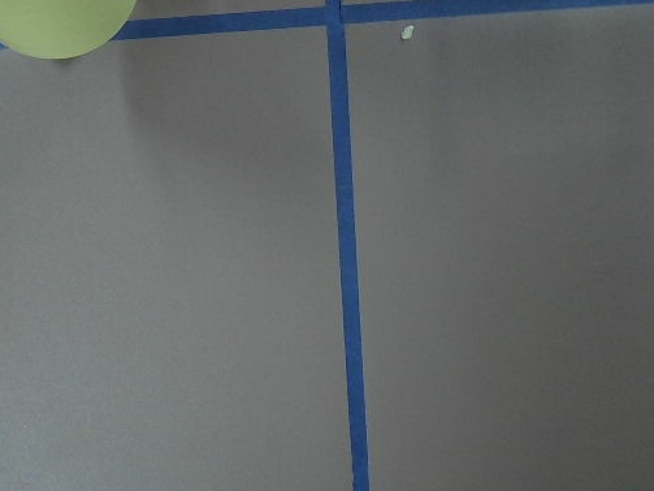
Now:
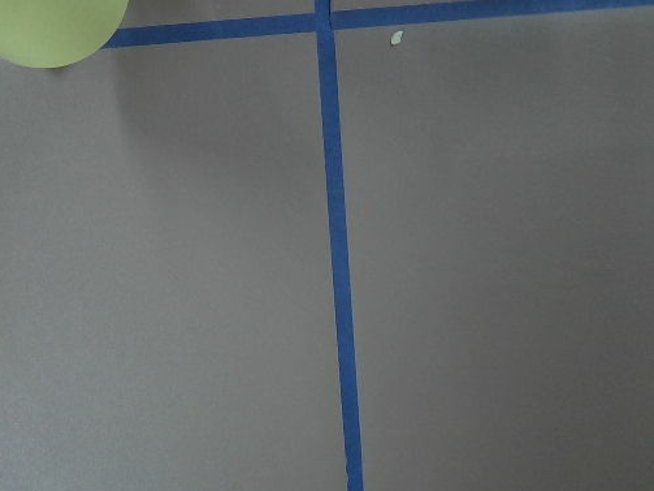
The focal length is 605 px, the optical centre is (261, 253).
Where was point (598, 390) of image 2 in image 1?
[606, 390]
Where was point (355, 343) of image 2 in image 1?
[362, 340]
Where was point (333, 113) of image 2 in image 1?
[342, 109]
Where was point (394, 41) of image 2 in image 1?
[405, 35]
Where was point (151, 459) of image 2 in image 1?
[155, 455]
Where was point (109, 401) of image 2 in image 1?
[114, 397]
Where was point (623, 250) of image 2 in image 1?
[633, 250]
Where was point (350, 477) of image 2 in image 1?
[355, 475]
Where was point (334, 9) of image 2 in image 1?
[345, 3]
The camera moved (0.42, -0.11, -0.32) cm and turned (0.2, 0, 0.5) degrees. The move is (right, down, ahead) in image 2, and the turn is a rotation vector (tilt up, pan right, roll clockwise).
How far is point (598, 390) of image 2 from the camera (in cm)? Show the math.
Match in image 1: (606, 390)
Lens distortion: small
Corrected for the turn = (606, 390) rotated by (-0.2, 0, -0.5) degrees = (607, 389)
Disparity in x = 607 - 598 = 9 px, too small to triangulate
Depth: about 36.1 cm
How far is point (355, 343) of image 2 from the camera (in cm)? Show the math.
Match in image 1: (362, 340)
Lens distortion: small
Corrected for the turn = (362, 340) rotated by (-0.2, 0, -0.5) degrees = (363, 341)
Disparity in x = 363 - 355 = 8 px, too small to triangulate
Depth: about 35.6 cm
